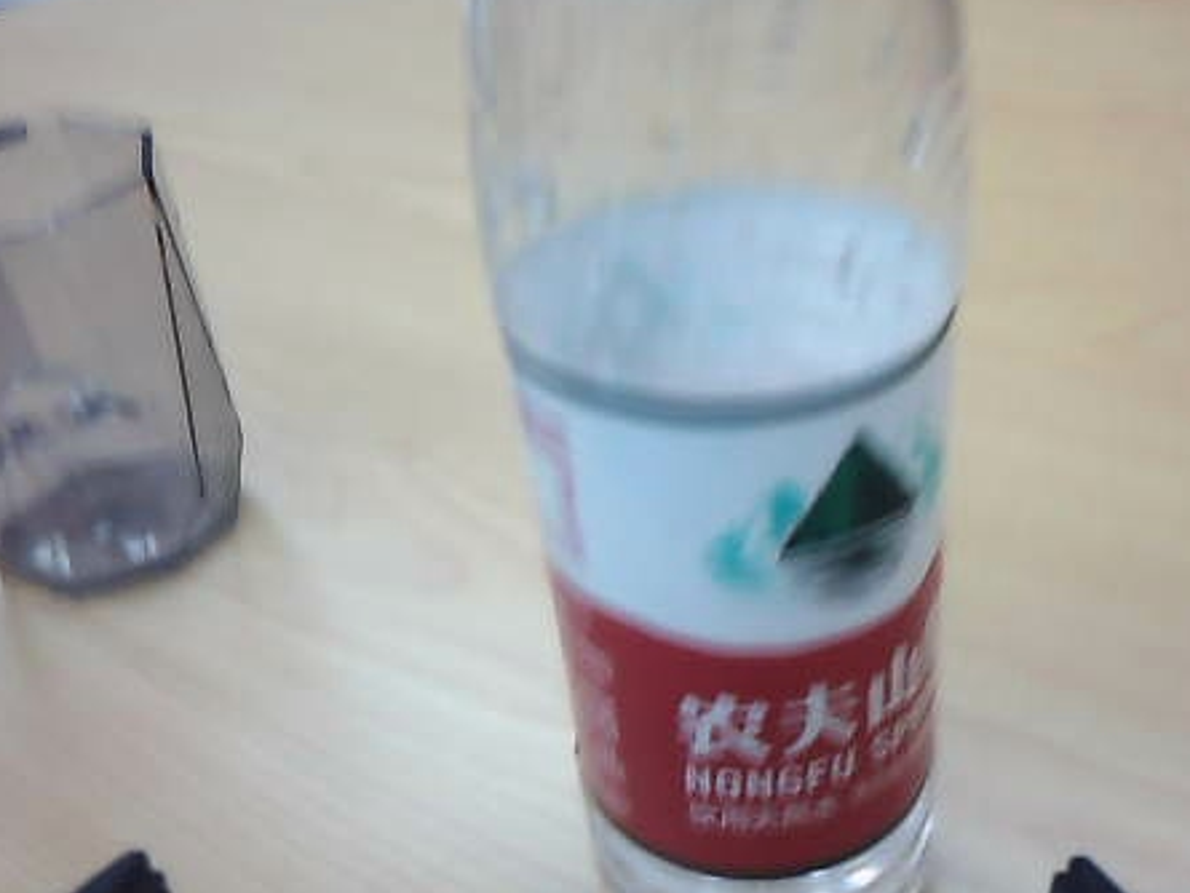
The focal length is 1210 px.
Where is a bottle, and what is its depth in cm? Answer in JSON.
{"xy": [715, 30], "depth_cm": 13.2}
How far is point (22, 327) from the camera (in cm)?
26.8
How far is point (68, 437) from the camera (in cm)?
28.5
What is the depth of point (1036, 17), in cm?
67.9
